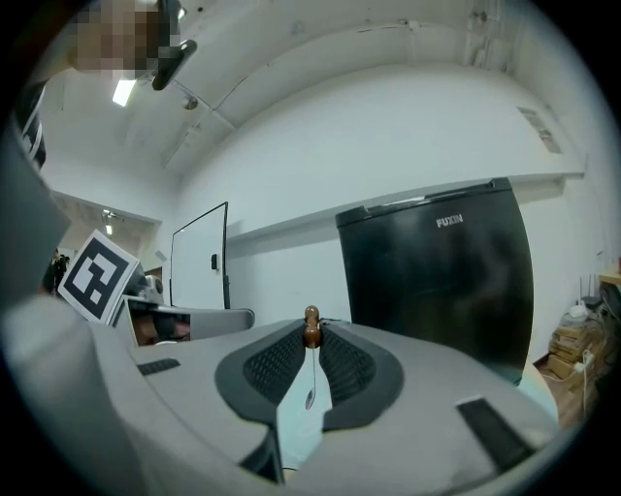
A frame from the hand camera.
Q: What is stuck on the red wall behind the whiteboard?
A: The wall behind the whiteboard is white, not red.
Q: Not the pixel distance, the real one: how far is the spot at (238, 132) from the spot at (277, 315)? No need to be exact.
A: 84 in
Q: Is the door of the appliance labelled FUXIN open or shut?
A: It is shut.
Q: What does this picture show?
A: A fisheye view from a gripper holding a small brown wooden object in a white-walled room, with a black appliance, a whiteboard and a black-and-white square marker in view.
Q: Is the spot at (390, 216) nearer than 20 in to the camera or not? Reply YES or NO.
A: YES
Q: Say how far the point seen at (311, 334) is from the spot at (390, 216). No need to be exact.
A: 9 in
